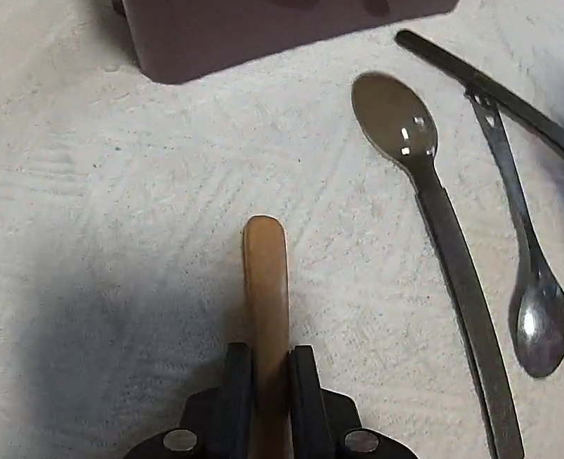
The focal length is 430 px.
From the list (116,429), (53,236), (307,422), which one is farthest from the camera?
(53,236)

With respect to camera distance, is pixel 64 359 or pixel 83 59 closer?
pixel 64 359

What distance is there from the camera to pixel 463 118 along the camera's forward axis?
17.5 cm

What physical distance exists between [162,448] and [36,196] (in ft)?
0.362

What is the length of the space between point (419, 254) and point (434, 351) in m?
0.034

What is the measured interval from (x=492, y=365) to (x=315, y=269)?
0.070 metres

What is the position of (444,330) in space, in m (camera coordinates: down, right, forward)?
(0.034, 0.055, 0.136)

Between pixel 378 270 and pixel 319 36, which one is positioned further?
pixel 319 36

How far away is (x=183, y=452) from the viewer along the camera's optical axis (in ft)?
0.242

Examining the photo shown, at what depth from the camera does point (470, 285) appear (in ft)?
0.465

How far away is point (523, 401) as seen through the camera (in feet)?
0.420

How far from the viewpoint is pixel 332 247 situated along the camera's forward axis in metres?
0.144

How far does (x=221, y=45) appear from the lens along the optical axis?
0.159 m

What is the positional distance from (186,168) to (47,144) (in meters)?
0.059

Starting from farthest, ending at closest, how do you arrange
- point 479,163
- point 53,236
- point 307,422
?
1. point 479,163
2. point 53,236
3. point 307,422

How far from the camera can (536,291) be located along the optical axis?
0.142m

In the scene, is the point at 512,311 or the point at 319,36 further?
the point at 319,36

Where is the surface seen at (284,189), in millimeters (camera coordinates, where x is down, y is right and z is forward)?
(-14, 1, 152)

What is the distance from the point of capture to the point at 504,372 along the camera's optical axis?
0.428ft

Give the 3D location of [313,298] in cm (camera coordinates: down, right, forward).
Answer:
(2.2, 1.0, 13.7)

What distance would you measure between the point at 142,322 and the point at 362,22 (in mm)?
159

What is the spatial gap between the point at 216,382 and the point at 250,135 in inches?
3.52

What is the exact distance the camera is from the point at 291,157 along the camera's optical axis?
15.7cm
